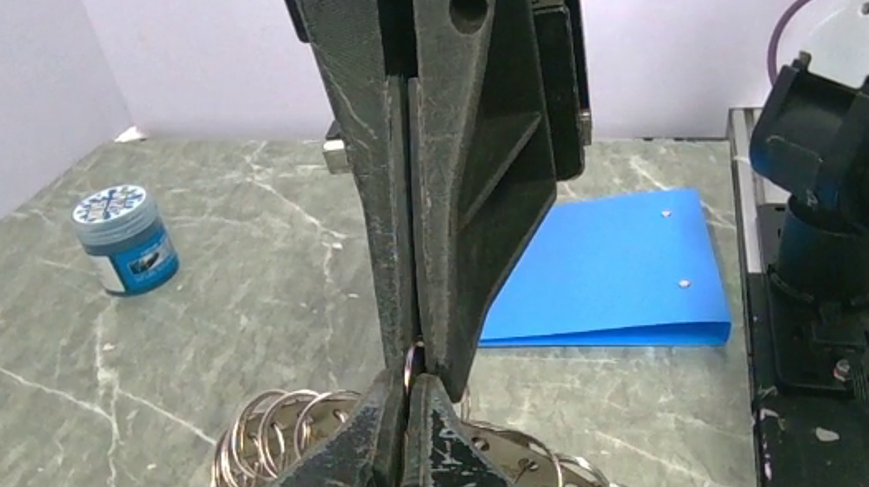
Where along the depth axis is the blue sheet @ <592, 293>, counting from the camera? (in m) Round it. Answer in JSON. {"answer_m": 0.49}
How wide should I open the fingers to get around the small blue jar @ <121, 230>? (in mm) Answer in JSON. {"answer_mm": 60}
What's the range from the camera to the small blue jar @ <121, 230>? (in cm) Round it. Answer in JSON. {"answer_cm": 55}
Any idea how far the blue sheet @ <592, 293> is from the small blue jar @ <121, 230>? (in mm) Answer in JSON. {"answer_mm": 361}
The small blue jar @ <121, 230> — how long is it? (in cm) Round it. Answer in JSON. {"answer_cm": 9}
